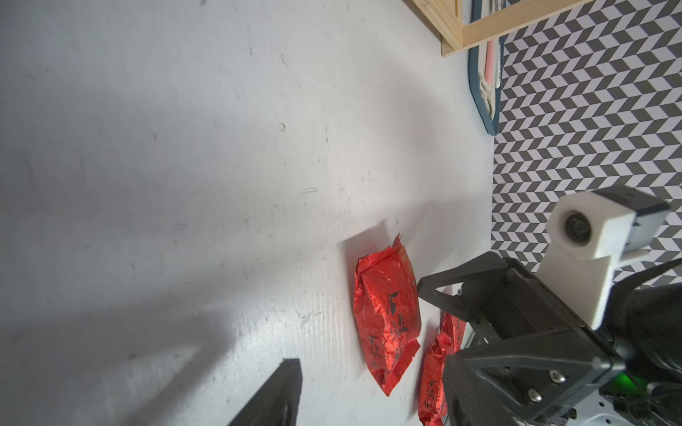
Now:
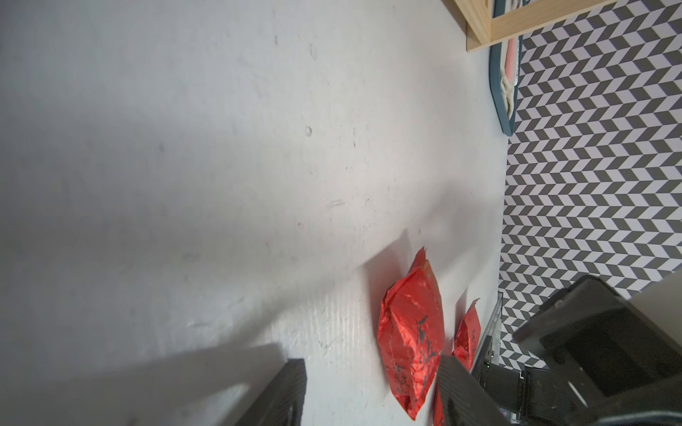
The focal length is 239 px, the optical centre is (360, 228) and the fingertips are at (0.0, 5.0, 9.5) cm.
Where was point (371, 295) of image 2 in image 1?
[347, 275]
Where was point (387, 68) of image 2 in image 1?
[358, 73]
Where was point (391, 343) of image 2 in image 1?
[364, 313]
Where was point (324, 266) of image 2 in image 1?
[300, 244]
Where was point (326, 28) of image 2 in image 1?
[297, 40]
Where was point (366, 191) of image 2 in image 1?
[340, 181]
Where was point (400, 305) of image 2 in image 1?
[372, 277]
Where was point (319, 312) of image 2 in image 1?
[296, 285]
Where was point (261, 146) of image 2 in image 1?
[239, 139]
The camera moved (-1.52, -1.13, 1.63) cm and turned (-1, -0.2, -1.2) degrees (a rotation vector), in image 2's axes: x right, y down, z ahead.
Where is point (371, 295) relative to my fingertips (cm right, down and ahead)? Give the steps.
In image 1: (347, 275)
Lens distortion: small, but non-square pixels can throw off triangulation
Estimated depth ≈ 14.7 cm
Right of the camera ≈ 0.6 cm
Down from the camera ≈ 3.8 cm
Offset = (right, down, depth) − fingertips = (0.6, 3.8, 14.7) − (0.0, 5.0, 9.5) = (0.6, -1.2, 5.2) cm
Between the fingers? no
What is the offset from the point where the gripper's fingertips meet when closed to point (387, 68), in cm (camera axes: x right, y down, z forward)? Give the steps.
In image 1: (358, 73)
Lens distortion: small
Without the rotation = (358, 73) rotated by (1, 0.2, 1.2) degrees = (362, 67)
Parallax in x = 362 − 387 = -25 px
Pixels from centre = 362 − 360 = 2 px
Depth = (focal length × move right − pixels from centre × move ahead) / parallax = (239 × (-1.52) − 2 × 1.63) / (-25) = (-363.28 − 3.26) / (-25) = -366.54 / (-25) = 14.7 cm
Right of the camera ≈ 1.6 cm
Down from the camera ≈ -9.3 cm
Offset = (right, down, depth) − fingertips = (1.6, -9.3, 14.7) − (0.0, 5.0, 9.5) = (1.6, -14.3, 5.2) cm
Between the fingers? no
